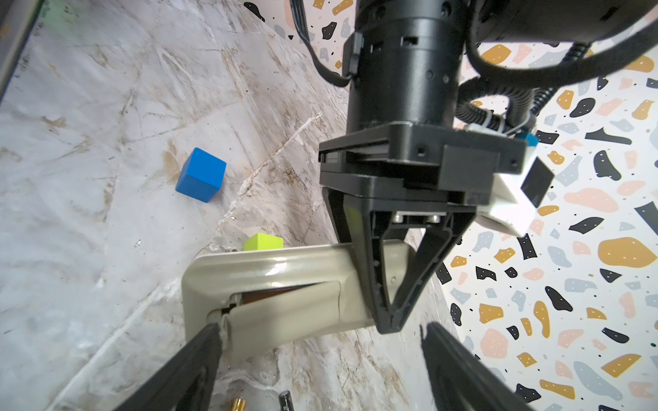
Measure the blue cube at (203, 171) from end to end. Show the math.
True size ≈ 4.0 cm
Edge pixels: (193, 197), (210, 154)
Size in pixels = √((210 - 193)² + (197 - 154)²) = 46 px
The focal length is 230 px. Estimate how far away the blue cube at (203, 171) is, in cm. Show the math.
Depth = focal length · true size / size in pixels = 230 · 4.0 / 46 = 20.0 cm
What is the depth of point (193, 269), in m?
0.111
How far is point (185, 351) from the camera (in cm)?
7.6
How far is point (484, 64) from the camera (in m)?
0.107
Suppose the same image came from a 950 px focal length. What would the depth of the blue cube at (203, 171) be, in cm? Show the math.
Depth = focal length · true size / size in pixels = 950 · 4.0 / 46 = 82.6 cm
